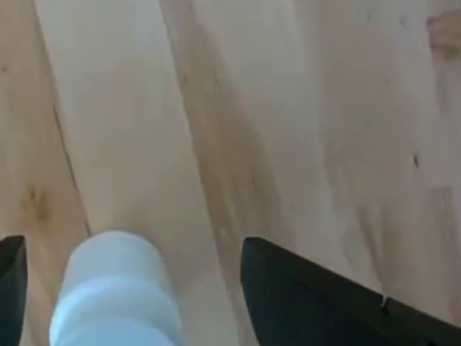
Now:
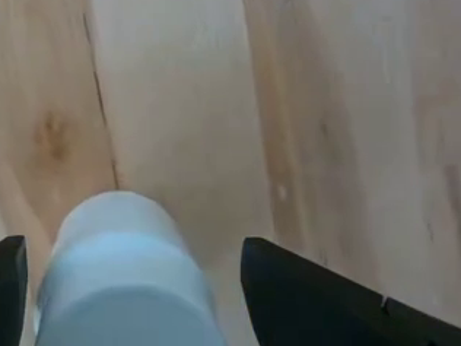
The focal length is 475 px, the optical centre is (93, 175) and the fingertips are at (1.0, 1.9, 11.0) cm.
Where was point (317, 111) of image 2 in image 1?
[248, 169]
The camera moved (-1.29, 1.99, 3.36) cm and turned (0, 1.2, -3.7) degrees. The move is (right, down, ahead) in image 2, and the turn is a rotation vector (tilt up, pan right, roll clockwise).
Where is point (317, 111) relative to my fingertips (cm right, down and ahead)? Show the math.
Same point in image 1: (248, 169)
Lens distortion: small
Corrected for the turn = (248, 169) rotated by (0, -1.2, 3.7) degrees = (237, 179)
Shift in x = 237 - 317 = -80 px
Pixels from centre = 237 - 93 = 144 px
Depth = (focal length * move right - pixels from centre * move ahead) / shift = (475 * (-1.29) - 144 * 3.36) / (-80) = (-612.75 - 483.84) / (-80) = -1096.59 / (-80) = 13.7 cm
Right of the camera = (x - centre x) * depth / focal length = (317 - 93) * 13.7 / 475 = 6.5 cm
Down from the camera = (y - centre y) * depth / focal length = (111 - 175) * 13.7 / 475 = -1.8 cm
From the fingertips = (right, down, depth) - fingertips = (6.5, -1.8, 13.7) - (1.0, 1.9, 11.0) = (5.5, -3.7, 2.7) cm
If I closed now, would that point be between the fingertips? no
